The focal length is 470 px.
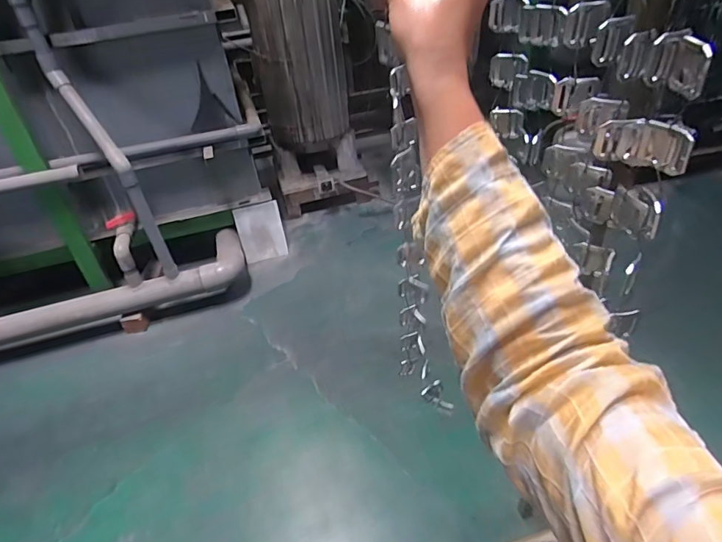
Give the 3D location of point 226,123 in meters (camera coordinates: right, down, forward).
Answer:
(-0.590, -0.654, 2.039)

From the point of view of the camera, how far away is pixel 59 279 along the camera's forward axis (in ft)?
8.108

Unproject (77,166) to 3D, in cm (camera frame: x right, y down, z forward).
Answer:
(-109.8, -40.9, 181.6)

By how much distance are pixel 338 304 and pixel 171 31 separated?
4.148 feet

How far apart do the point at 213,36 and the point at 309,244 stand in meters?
1.125

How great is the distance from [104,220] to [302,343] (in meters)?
1.070

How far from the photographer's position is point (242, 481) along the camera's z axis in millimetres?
1533

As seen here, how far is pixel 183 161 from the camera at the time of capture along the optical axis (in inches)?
79.64

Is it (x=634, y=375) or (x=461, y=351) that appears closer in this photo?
(x=634, y=375)

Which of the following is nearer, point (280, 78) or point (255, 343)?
point (255, 343)

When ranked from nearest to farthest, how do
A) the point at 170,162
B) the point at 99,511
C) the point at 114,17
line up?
the point at 99,511, the point at 114,17, the point at 170,162

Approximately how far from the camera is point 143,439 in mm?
1629

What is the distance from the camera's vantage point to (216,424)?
1668 mm

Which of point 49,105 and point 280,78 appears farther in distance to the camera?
point 280,78

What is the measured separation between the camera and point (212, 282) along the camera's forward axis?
82.23 inches

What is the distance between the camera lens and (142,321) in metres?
2.103

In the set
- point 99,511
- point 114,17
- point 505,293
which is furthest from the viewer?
point 114,17

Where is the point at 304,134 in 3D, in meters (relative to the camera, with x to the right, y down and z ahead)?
(-0.306, -0.748, 2.511)

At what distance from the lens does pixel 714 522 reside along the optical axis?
18.7 centimetres

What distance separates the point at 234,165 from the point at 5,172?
865mm

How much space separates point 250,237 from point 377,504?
4.591 feet

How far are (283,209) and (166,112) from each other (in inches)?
36.98

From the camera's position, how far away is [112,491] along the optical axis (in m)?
1.499
